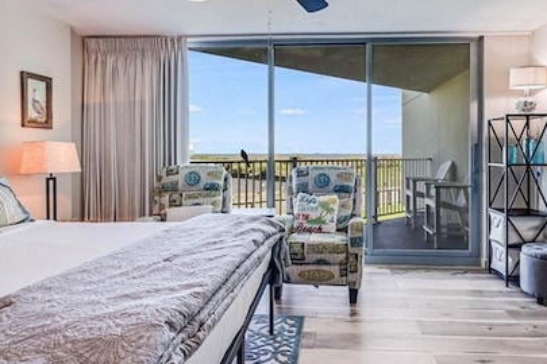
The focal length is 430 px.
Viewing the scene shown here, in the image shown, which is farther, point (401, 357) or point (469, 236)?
point (469, 236)

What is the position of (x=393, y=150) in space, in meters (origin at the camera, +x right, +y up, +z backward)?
(1.41, 0.37, -4.85)

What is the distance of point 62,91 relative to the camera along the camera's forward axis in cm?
452

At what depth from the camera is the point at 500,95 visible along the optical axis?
4.42 metres

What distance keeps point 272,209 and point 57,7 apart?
8.97 feet

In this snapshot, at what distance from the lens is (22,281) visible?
1.71 meters

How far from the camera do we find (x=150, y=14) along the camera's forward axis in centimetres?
410

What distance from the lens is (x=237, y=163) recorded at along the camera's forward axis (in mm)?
5280

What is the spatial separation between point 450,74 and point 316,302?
3060 mm

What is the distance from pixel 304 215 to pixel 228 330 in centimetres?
247

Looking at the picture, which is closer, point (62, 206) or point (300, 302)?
point (300, 302)

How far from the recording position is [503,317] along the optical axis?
3.11m

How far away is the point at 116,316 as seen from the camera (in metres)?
1.03

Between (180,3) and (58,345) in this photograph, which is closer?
(58,345)

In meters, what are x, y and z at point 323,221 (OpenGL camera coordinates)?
(0.47, -0.36, -3.87)

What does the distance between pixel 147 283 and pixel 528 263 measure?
3.28 m

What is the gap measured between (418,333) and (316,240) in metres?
1.07

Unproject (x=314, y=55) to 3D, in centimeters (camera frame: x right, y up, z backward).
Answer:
(48, 147, -492)

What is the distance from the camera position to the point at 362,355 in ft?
8.50

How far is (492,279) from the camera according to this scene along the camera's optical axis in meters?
4.08

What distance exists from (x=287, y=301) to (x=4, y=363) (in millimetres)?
2929

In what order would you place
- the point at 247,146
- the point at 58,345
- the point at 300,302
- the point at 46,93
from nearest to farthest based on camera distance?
the point at 58,345, the point at 300,302, the point at 46,93, the point at 247,146

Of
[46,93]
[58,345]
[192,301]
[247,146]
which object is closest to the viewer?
[58,345]
